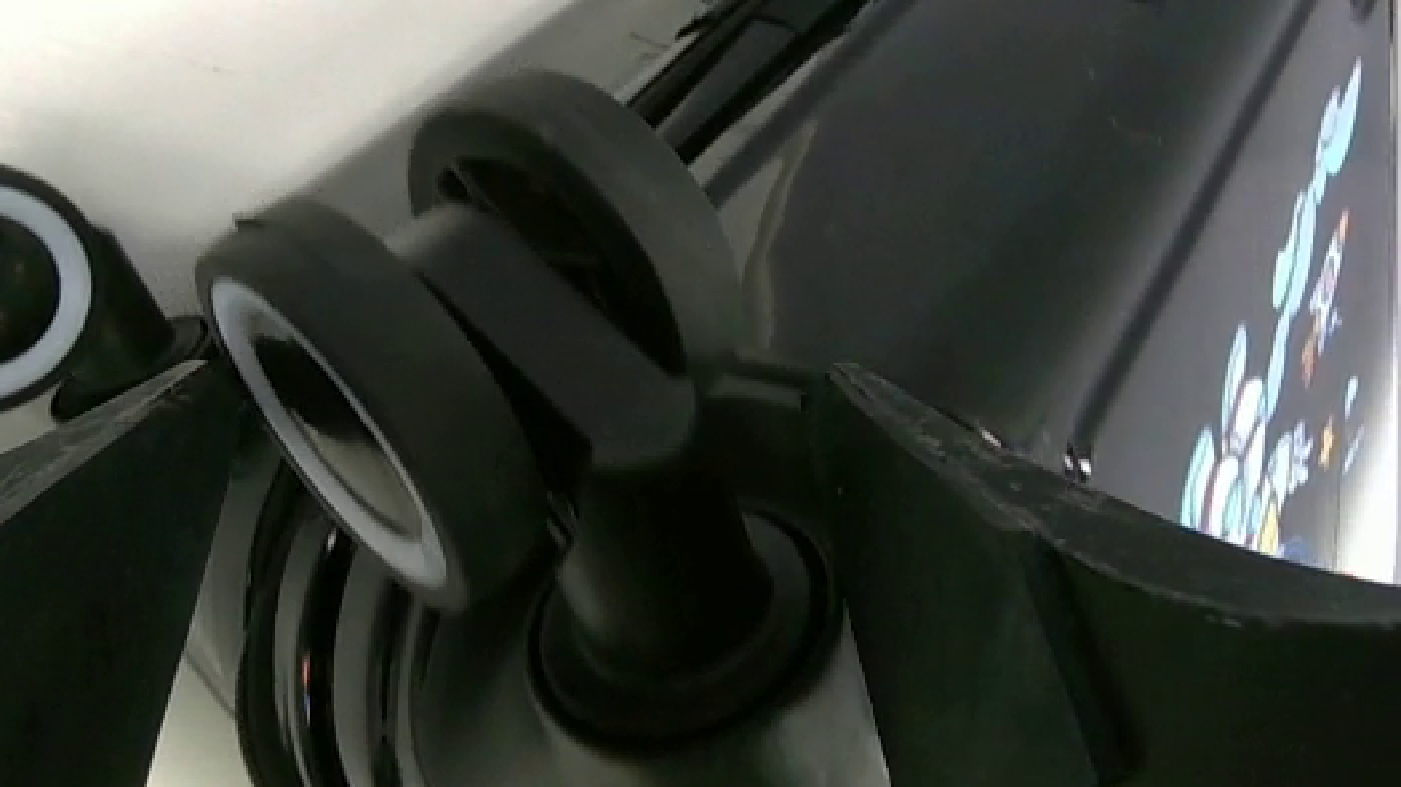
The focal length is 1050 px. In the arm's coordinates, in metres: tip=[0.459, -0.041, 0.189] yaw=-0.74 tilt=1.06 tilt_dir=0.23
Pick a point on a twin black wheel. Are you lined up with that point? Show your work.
Twin black wheel: pixel (473, 369)
Spot straight below the gripper: (518, 363)
Error right in the image ~ -0.024 m
Error up in the image ~ 0.005 m
Image right, in the arm's axes = (cos(yaw), sin(yaw)) = (cos(-0.74), sin(-0.74)) = (0.738, -0.674)
Image up, in the arm's axes = (-sin(yaw), cos(yaw)) = (0.674, 0.738)
Move = error right * image right + error up * image up = -0.024 * (0.738, -0.674) + 0.005 * (0.674, 0.738) = (-0.014, 0.020) m
New position = tip + move = (0.459, -0.041) + (-0.014, 0.020) = (0.445, -0.021) m
Length of the move = sqrt((-0.014)**2 + 0.020**2) = 0.024 m
Lined up (within 0.02 m)? 0.024 >= 0.02, so no
